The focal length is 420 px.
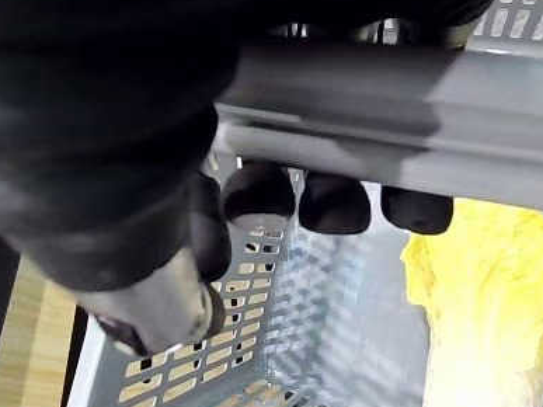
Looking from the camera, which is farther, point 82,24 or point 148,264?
point 148,264

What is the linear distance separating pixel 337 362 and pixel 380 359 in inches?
1.29

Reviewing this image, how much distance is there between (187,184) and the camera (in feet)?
0.22

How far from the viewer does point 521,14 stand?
10.23 inches

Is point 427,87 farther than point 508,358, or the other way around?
point 508,358

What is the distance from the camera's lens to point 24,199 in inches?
2.26

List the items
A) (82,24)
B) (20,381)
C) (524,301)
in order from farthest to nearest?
(20,381) > (524,301) > (82,24)

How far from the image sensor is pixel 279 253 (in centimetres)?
35.5

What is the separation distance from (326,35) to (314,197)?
0.04 metres

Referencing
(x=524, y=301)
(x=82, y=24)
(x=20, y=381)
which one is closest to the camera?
(x=82, y=24)

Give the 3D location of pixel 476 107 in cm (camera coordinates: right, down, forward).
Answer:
(3.7, -1.8, 8.0)

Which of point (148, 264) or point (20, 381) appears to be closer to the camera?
point (148, 264)

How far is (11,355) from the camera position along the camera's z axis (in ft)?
1.21

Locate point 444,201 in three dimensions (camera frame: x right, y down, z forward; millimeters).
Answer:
(43, 0, 107)

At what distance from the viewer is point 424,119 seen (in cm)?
8.3

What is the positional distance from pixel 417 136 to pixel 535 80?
0.02 meters

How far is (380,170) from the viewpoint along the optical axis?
3.79 inches

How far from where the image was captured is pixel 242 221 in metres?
0.12

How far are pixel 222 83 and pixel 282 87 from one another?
0.03 metres

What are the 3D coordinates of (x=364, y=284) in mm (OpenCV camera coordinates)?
(77, 67, 352)

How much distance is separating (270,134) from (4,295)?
16.08 inches

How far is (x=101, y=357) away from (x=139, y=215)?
6.85 inches

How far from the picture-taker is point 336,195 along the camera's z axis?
113mm
